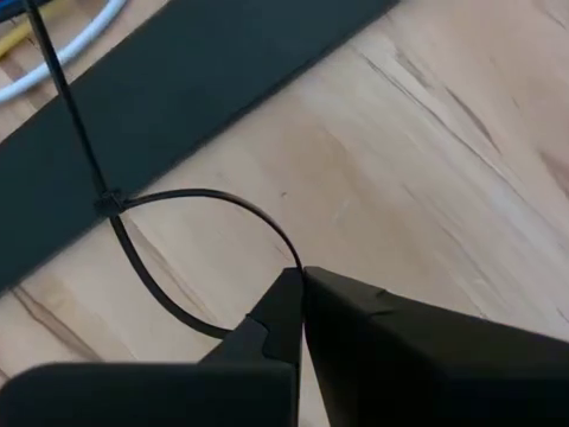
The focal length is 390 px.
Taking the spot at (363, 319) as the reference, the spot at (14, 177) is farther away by ten centimetres.
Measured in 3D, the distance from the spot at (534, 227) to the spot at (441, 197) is four centimetres.
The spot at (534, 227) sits sixteen centimetres from the camera.
